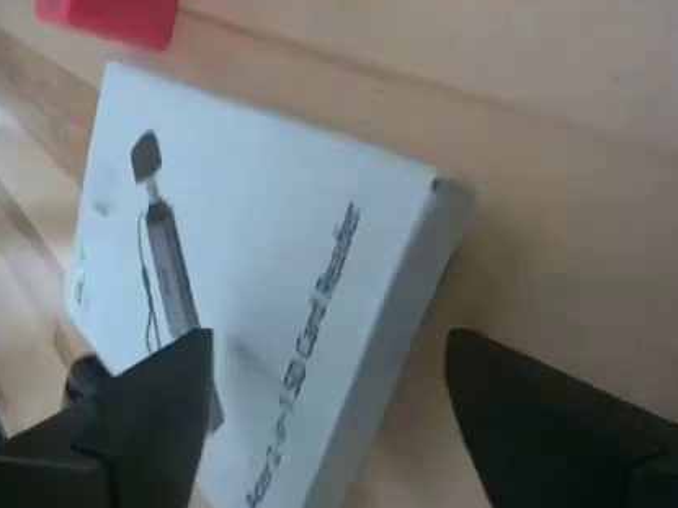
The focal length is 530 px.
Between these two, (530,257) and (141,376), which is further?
(530,257)

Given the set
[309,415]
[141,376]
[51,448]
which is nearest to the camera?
[51,448]

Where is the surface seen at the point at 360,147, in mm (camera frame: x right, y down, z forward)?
(3, -18, 92)

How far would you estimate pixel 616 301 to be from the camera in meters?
0.10

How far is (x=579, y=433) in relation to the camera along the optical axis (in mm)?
70

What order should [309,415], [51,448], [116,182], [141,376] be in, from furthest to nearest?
[116,182] → [309,415] → [141,376] → [51,448]

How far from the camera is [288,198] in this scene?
10.2cm

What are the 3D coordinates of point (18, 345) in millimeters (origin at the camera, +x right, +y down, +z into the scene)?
(-196, 56, 303)

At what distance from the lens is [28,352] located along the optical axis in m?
0.29

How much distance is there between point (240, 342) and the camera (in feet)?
0.36

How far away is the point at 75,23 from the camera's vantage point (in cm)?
16.7

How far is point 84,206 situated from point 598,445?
0.15 metres

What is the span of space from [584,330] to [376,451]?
57 mm

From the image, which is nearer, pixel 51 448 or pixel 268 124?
pixel 51 448

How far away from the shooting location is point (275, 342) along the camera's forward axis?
104 millimetres

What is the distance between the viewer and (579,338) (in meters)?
0.10

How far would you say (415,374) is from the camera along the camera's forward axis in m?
0.12

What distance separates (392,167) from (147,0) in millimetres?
139

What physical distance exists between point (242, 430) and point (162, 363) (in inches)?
1.37

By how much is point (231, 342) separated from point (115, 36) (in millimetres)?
129

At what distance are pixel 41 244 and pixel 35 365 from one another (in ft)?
0.23

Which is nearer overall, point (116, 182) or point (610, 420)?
point (610, 420)

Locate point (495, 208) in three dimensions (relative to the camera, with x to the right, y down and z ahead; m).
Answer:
(0.031, -0.009, 0.110)
